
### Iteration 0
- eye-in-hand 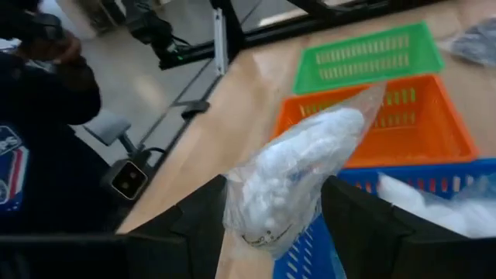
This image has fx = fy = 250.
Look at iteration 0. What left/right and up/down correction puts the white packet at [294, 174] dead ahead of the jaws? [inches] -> Right by 0.3 inches, then up by 0.3 inches

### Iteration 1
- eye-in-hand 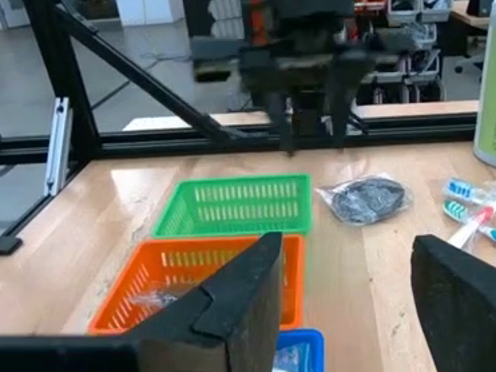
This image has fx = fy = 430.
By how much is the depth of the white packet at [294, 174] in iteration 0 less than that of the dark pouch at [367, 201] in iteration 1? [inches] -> 16.5 inches
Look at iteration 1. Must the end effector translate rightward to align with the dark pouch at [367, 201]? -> Yep
